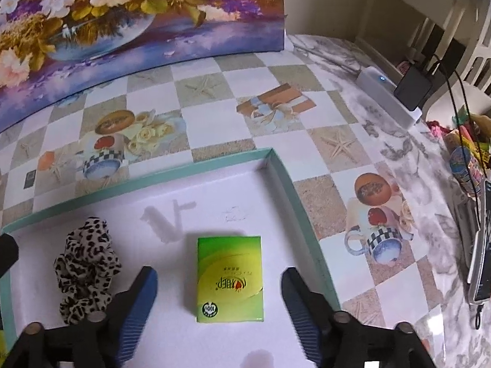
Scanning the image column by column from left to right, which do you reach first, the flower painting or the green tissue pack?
The flower painting

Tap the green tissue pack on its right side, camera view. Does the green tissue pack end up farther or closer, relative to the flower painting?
Closer

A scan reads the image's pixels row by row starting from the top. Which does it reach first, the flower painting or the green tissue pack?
The flower painting

